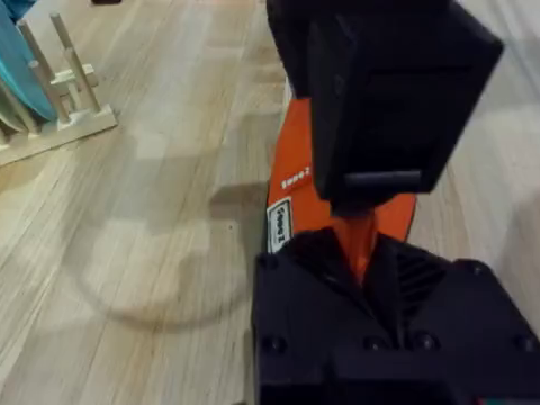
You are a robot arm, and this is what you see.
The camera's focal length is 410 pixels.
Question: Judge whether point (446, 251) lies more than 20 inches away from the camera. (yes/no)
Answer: No

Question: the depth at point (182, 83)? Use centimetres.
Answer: Close to 39 centimetres.

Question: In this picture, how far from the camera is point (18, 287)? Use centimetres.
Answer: Point (18, 287) sits about 26 centimetres away.

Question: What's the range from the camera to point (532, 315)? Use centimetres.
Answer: Approximately 25 centimetres.

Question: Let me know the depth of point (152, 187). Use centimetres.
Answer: That's 31 centimetres.

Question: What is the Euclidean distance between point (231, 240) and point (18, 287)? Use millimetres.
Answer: That's roughly 143 millimetres.

